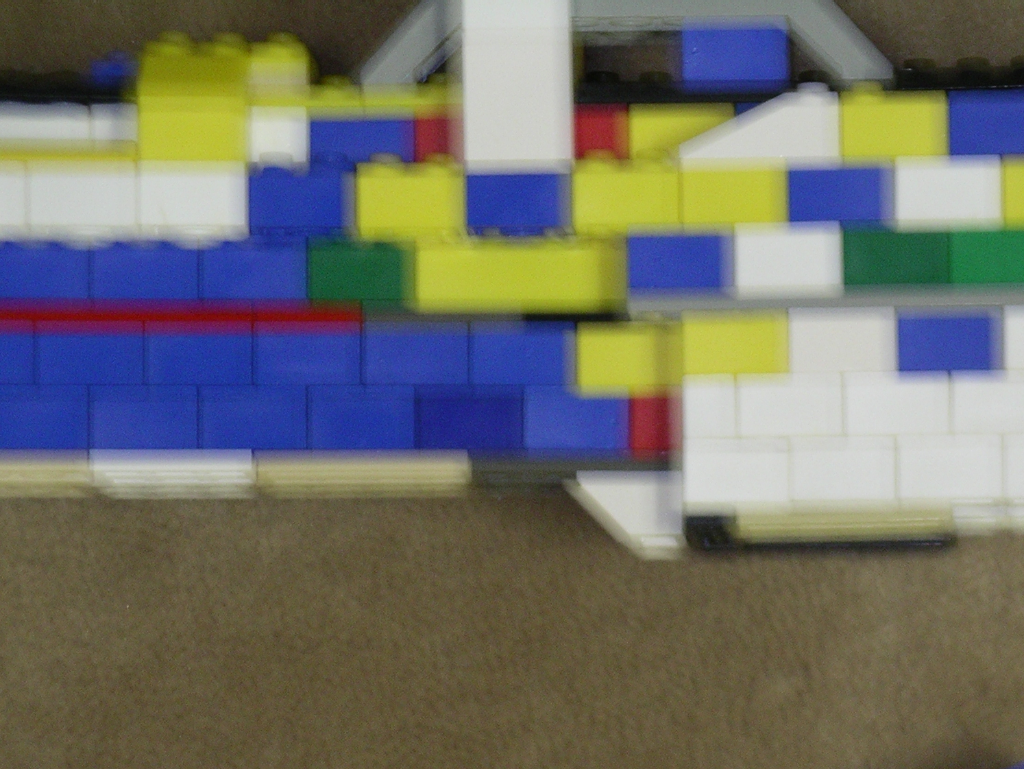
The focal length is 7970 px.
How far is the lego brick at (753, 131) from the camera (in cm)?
120.4
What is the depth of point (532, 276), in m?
1.20
